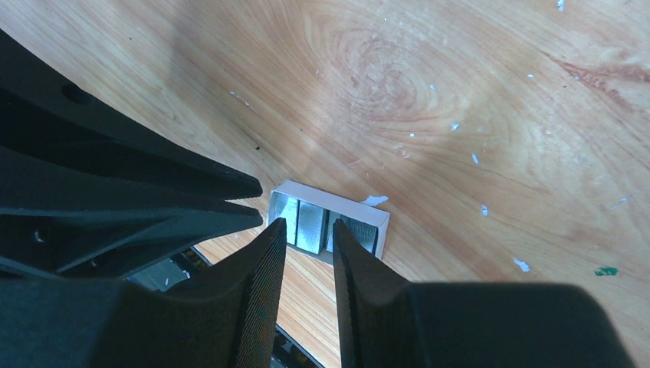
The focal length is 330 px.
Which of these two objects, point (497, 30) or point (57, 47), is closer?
point (497, 30)

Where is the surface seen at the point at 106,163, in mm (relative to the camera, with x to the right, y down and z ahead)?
(-84, -7, 128)

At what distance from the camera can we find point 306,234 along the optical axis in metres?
0.156

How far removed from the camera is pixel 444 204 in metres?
0.134

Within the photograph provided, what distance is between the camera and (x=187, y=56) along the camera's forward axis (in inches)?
6.71

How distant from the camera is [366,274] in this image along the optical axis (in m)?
0.084

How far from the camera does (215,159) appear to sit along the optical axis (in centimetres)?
18.8

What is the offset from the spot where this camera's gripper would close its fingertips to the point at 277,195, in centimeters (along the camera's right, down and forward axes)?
(-1.5, -1.3, 0.8)

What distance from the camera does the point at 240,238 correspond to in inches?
7.94

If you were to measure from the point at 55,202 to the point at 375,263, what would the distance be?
0.318 ft

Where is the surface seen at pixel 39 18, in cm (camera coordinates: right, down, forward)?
(-19.0, -11.0, 22.0)

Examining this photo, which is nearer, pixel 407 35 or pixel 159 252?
pixel 407 35

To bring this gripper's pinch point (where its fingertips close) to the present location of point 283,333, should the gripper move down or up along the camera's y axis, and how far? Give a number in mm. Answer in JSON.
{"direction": "down", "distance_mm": 85}

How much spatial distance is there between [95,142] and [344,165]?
0.098 meters

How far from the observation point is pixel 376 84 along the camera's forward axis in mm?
130

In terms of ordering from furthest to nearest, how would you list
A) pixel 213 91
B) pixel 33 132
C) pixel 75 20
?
pixel 75 20, pixel 213 91, pixel 33 132

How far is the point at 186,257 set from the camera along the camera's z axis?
24.3cm

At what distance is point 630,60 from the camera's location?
0.307 ft

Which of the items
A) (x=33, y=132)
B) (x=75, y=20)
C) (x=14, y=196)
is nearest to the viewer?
(x=14, y=196)

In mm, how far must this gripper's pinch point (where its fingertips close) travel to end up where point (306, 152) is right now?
34

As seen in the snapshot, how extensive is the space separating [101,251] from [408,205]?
0.126m

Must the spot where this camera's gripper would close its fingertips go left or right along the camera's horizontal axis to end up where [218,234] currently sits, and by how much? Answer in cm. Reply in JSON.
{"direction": "left", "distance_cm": 4.2}

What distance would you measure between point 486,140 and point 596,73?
0.035m

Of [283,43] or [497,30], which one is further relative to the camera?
[283,43]

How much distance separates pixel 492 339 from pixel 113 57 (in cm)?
23.9

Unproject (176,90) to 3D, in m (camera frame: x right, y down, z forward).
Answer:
(-0.081, -0.051, 0.183)

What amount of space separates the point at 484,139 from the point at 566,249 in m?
0.050
